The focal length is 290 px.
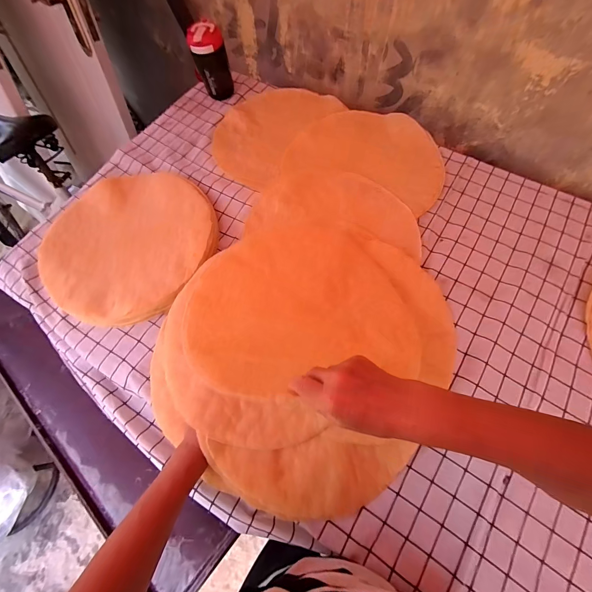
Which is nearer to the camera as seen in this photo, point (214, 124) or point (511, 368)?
point (511, 368)

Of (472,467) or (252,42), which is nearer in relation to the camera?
(472,467)

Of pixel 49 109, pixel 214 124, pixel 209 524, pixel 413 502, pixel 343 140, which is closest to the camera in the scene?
pixel 413 502

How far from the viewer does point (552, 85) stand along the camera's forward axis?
1.888ft

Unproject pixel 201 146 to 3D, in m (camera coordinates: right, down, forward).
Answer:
(-0.241, -0.381, 0.736)

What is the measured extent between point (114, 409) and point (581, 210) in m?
1.000

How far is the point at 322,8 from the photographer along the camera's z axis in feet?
2.326

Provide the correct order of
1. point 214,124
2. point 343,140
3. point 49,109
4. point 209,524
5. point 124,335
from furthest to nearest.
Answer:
1. point 49,109
2. point 214,124
3. point 343,140
4. point 124,335
5. point 209,524

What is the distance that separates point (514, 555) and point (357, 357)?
381 mm

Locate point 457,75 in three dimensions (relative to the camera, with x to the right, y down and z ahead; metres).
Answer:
(0.364, -0.498, 0.651)

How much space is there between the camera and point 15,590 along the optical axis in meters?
1.045

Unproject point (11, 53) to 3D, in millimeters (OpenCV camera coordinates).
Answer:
(-1123, -956, 1138)

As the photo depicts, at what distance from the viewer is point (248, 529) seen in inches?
17.90

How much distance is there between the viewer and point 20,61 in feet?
3.814

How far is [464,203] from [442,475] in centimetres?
52.3

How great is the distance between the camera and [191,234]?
60.7 centimetres

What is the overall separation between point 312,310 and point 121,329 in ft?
1.270

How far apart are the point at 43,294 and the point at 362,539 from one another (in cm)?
73.9

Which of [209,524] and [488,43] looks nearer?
[209,524]

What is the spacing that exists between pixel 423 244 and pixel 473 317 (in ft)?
0.558

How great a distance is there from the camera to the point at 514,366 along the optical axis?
0.487 m

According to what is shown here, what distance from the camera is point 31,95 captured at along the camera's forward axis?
50.01 inches

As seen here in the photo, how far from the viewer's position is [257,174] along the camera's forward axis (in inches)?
26.53
